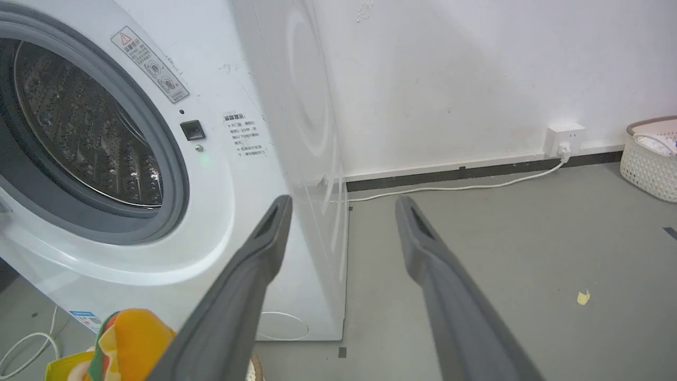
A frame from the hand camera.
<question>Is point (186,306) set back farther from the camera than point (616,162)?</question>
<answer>No</answer>
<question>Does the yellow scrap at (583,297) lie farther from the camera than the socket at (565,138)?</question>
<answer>No</answer>
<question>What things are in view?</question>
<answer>A front-loading washing machine, a wall socket with a plugged-in white cable, a pale woven basket, a small yellow scrap and a colourful yellow-orange item are in view, along with two gripper fingers.</answer>
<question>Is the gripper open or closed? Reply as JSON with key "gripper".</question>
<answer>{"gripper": "open"}</answer>
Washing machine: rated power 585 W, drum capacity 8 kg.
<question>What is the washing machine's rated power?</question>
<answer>The washing machine's rated power is 585 W.</answer>
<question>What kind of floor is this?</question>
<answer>A plain grey indoor floor</answer>
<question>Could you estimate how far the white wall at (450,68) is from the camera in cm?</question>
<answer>70.3 cm</answer>
